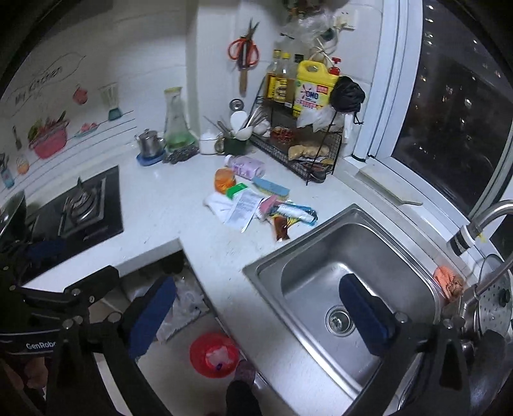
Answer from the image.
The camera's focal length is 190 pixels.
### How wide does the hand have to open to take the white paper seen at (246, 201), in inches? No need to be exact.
2 inches wide.

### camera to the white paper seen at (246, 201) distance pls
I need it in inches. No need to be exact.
Depth: 19 inches.

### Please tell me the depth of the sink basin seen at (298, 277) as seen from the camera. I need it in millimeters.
Looks like 477 millimeters.

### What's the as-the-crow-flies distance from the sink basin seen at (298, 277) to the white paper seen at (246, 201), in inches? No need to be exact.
The distance is about 9 inches.

